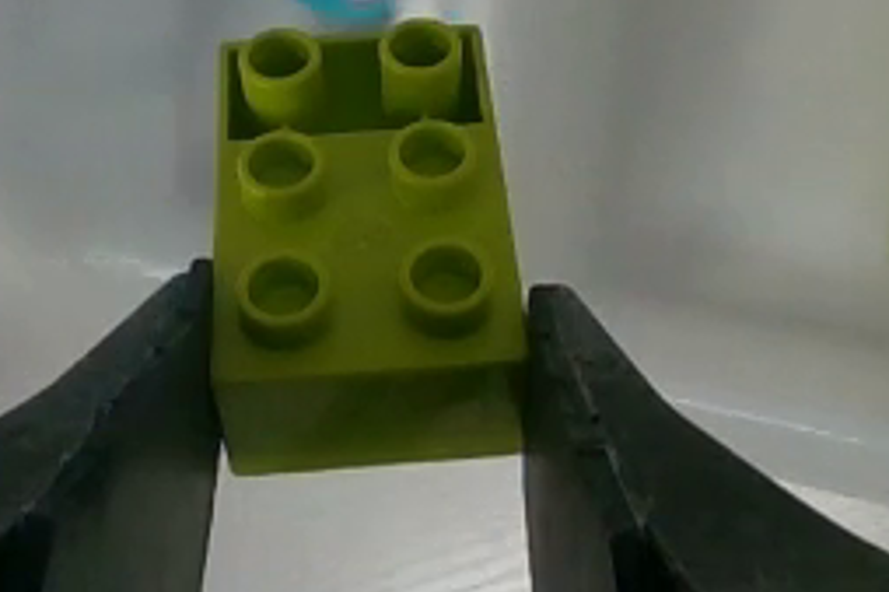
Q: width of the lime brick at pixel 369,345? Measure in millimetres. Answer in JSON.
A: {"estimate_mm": 31}
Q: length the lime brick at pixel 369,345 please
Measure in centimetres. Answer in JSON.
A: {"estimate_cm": 4.8}
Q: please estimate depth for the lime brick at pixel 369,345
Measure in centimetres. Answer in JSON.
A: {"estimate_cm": 13.4}
